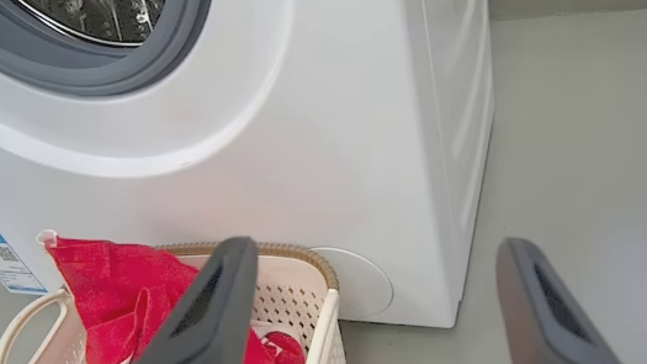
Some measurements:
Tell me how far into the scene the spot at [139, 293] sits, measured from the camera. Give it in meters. 0.534 meters.
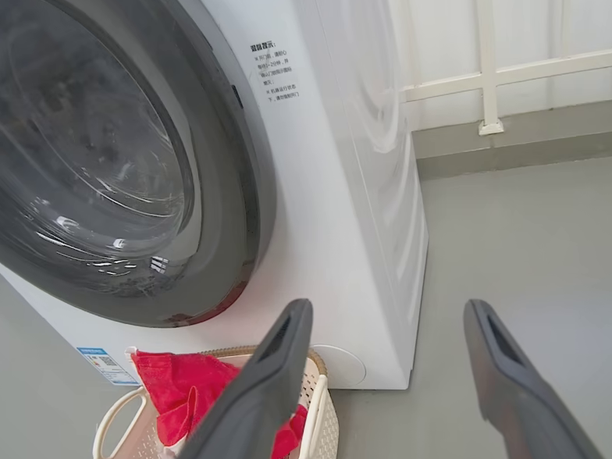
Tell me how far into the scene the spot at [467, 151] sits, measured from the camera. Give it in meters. 1.059 meters.
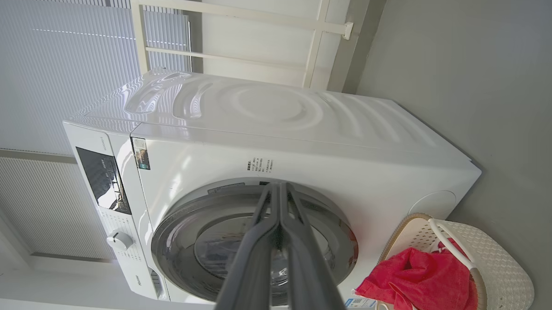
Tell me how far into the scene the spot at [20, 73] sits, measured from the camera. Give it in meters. 1.155 meters.
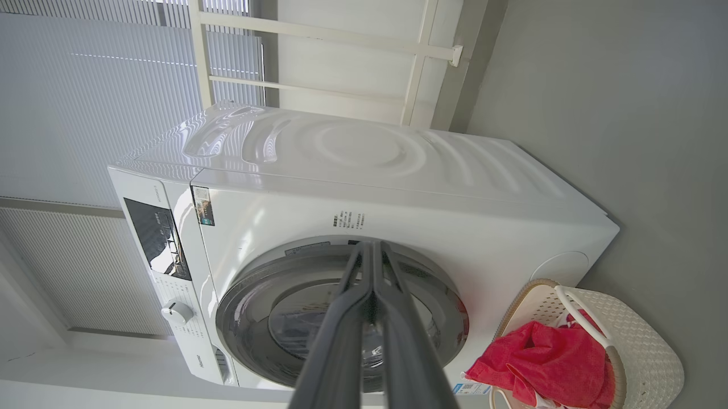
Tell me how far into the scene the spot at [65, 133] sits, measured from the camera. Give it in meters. 1.256 meters.
